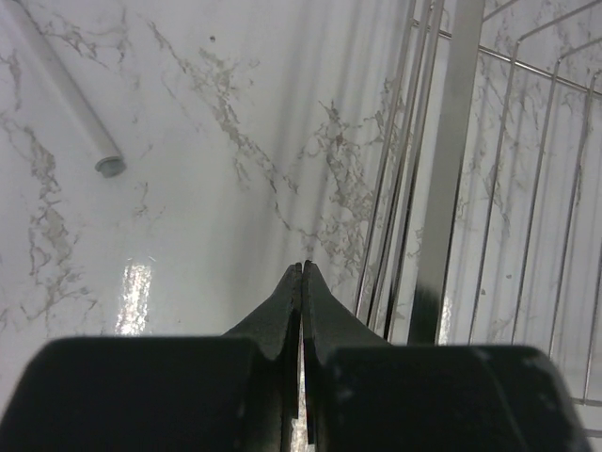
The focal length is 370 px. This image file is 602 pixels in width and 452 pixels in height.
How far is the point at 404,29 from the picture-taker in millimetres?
233

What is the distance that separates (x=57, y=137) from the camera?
182mm

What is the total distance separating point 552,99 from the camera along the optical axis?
260 mm

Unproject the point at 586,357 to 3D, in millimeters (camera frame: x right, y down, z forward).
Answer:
(198, 92, 258)

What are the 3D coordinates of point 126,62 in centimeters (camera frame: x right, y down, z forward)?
(-9.5, -8.6, 19.2)

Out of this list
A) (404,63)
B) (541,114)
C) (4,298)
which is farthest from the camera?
(541,114)

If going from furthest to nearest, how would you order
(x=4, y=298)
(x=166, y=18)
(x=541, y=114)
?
(x=541, y=114)
(x=166, y=18)
(x=4, y=298)

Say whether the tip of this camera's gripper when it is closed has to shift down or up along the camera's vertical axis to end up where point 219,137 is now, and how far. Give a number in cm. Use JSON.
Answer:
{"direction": "up", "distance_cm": 6.8}

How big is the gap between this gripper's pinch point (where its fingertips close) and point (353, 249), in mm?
75

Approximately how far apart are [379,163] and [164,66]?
13.3 centimetres

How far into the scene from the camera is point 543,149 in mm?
256

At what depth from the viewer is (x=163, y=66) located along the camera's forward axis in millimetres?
196

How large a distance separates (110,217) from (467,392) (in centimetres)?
19.4

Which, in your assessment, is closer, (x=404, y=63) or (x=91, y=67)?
(x=91, y=67)

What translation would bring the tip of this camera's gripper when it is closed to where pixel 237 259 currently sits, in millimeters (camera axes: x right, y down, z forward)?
(-36, -1, 52)

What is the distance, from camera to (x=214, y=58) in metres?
0.203

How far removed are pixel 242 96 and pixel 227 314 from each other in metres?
0.121

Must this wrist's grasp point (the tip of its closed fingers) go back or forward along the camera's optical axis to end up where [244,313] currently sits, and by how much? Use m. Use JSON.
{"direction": "forward", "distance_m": 0.052}

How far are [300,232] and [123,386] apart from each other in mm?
180

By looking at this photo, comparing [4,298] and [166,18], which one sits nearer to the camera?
[4,298]

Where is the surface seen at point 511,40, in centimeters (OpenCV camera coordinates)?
(14.3, -13.0, 25.4)

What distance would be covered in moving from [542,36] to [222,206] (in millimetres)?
255

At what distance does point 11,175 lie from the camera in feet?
0.579

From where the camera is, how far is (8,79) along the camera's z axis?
0.178 m

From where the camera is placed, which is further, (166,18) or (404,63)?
(404,63)

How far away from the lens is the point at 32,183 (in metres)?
0.178

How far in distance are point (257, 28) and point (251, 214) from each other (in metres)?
0.107
